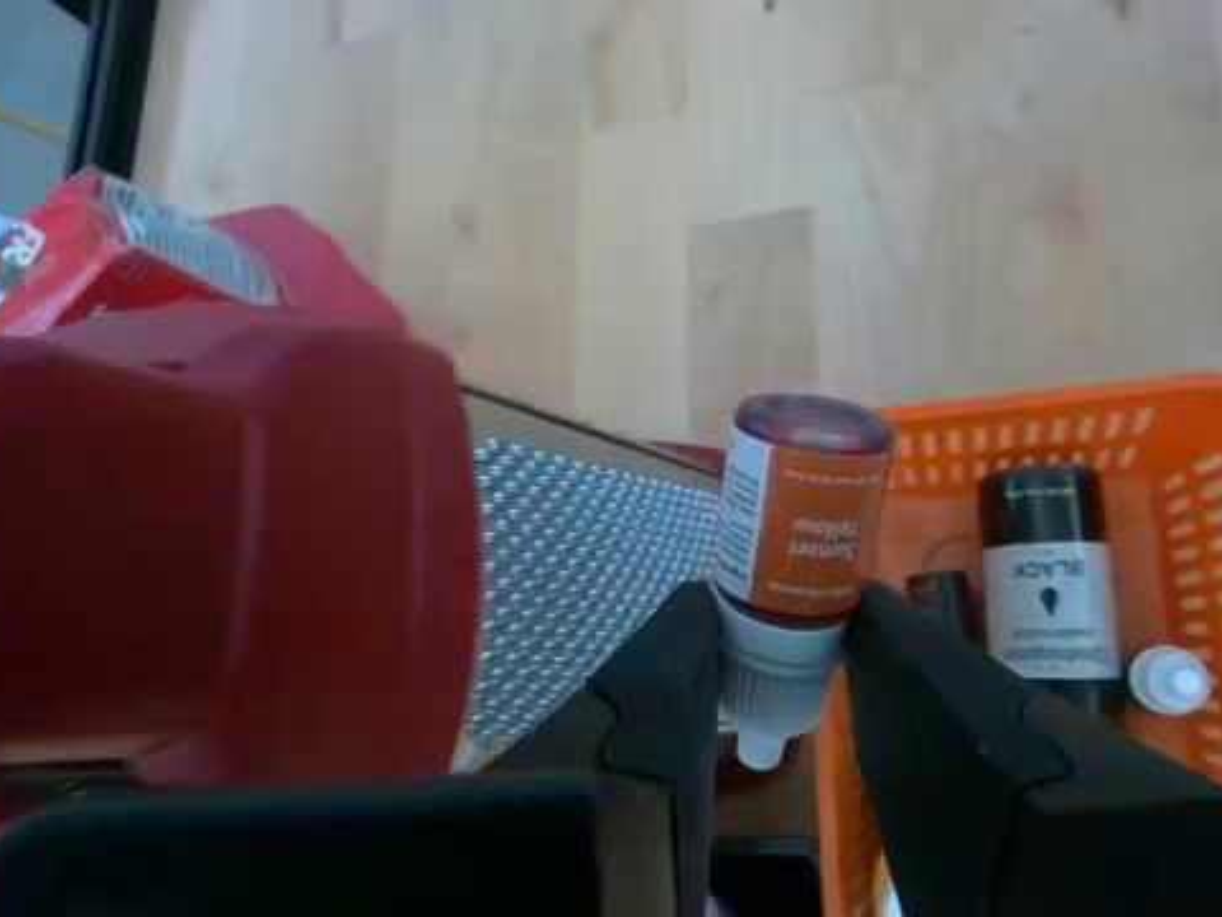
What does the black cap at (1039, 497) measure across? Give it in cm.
2.0 centimetres
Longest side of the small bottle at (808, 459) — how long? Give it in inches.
1.8 inches
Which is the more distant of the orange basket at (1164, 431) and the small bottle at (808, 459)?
the orange basket
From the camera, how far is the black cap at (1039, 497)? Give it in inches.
9.0 inches
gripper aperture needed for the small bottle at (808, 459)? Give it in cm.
1.7 centimetres
